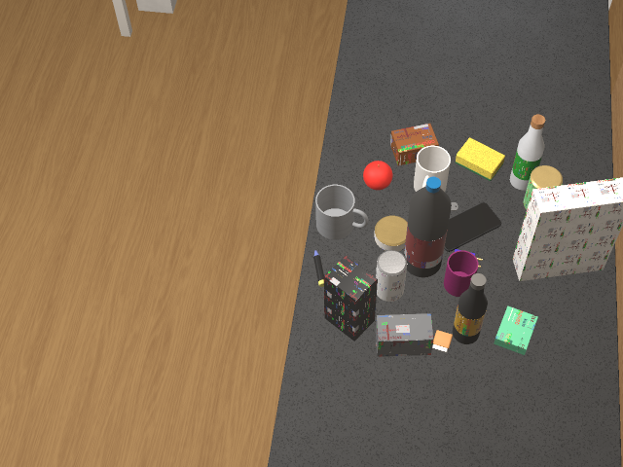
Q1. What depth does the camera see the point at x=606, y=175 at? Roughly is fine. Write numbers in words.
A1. two hundred forty-one centimetres

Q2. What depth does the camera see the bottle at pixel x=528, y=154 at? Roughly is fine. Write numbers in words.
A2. two hundred twenty-eight centimetres

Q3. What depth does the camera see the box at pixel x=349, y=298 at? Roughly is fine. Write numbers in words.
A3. two hundred four centimetres

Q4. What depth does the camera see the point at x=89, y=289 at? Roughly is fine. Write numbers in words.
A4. three hundred twenty-three centimetres

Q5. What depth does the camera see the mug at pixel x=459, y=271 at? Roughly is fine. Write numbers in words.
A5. two hundred twenty-seven centimetres

